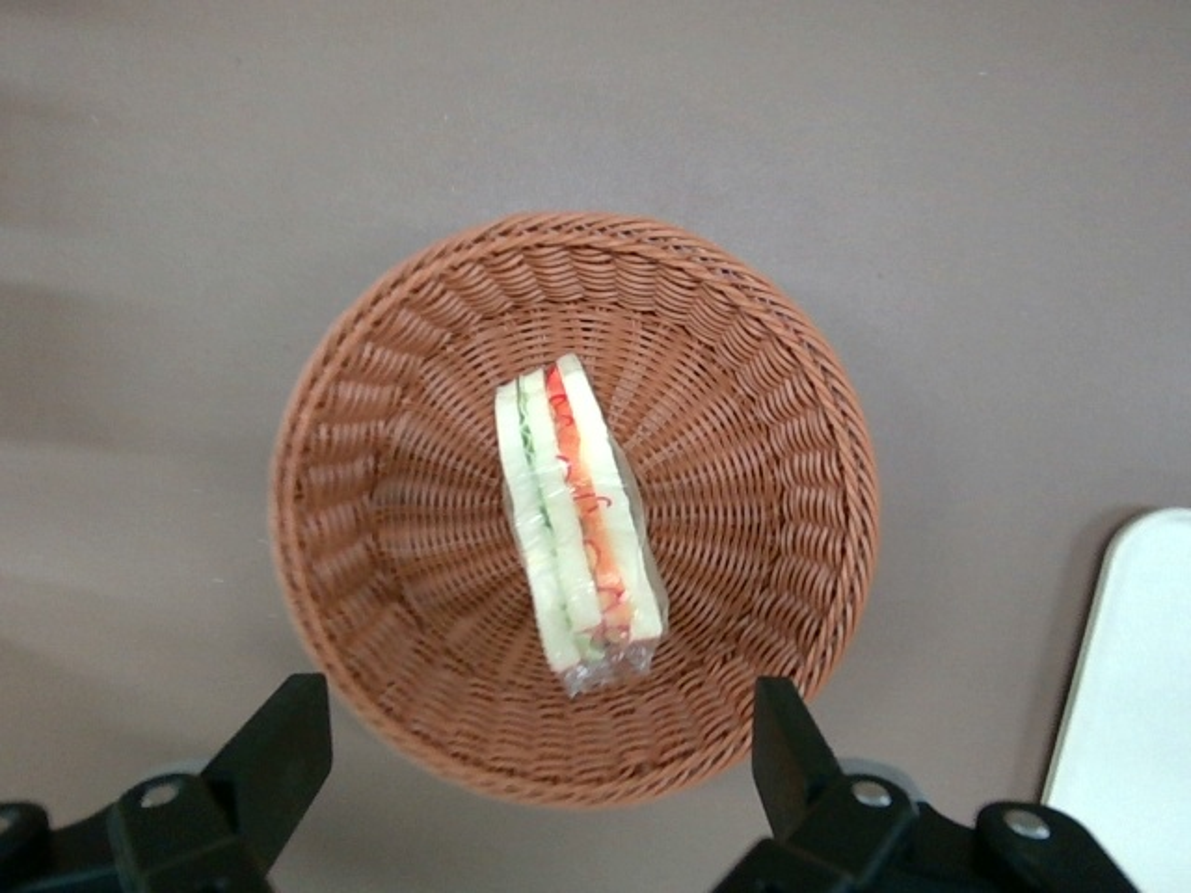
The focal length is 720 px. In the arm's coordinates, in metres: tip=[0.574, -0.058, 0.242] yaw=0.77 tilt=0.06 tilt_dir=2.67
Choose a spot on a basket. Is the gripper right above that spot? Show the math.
Basket: pixel (745, 410)
Spot straight below the gripper: (575, 551)
Error right in the picture ≈ 0.085 m
Error up in the picture ≈ 0.052 m
Picture right, in the arm's axes = (cos(yaw), sin(yaw)) = (cos(0.77), sin(0.77)) = (0.718, 0.696)
Picture up, in the arm's axes = (-sin(yaw), cos(yaw)) = (-0.696, 0.718)
Move = error right × picture right + error up × picture up = 0.085 × (0.718, 0.696) + 0.052 × (-0.696, 0.718) = (0.025, 0.096) m
Target = tip + move = (0.574, -0.058) + (0.025, 0.096) = (0.599, 0.038) m
Length of the move = √(0.025² + 0.096²) = 0.099 m
Lined up (within 0.02 m)? 0.099 ≥ 0.02, so no
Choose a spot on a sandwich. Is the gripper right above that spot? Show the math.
Sandwich: pixel (574, 521)
Spot straight below the gripper: (575, 551)
Error right in the picture ≈ -0.002 m
Error up in the picture ≈ 0.010 m
Picture right, in the arm's axes = (cos(yaw), sin(yaw)) = (cos(0.77), sin(0.77)) = (0.718, 0.696)
Picture up, in the arm's axes = (-sin(yaw), cos(yaw)) = (-0.696, 0.718)
Move = error right × picture right + error up × picture up = -0.002 × (0.718, 0.696) + 0.010 × (-0.696, 0.718) = (-0.008, 0.006) m
Target = tip + move = (0.574, -0.058) + (-0.008, 0.006) = (0.566, -0.052) m
Length of the move = √((-0.008)² + 0.006²) = 0.010 m
Lined up (within 0.02 m)? 0.010 < 0.02, so yes
